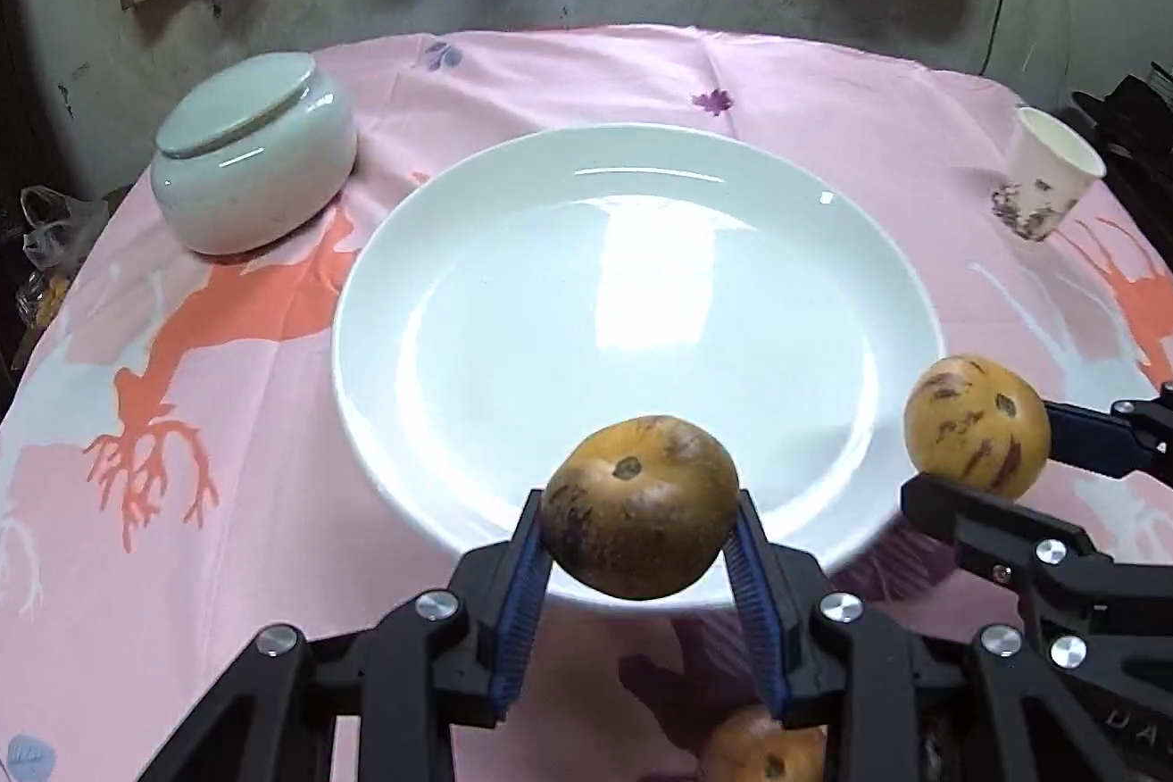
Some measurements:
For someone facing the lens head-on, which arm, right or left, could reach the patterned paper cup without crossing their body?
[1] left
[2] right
[1]
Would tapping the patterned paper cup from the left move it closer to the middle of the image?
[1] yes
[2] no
[2]
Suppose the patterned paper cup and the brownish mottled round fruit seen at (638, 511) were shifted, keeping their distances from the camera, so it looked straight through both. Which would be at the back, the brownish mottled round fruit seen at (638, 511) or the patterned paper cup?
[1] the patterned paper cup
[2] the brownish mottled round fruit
[1]
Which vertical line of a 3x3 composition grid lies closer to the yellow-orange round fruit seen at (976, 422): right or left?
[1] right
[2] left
[1]
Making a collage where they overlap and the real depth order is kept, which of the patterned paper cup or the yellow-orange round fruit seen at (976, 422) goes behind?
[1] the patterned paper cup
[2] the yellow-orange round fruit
[1]
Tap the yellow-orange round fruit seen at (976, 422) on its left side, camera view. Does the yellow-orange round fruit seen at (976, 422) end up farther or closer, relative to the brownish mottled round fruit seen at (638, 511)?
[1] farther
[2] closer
[1]
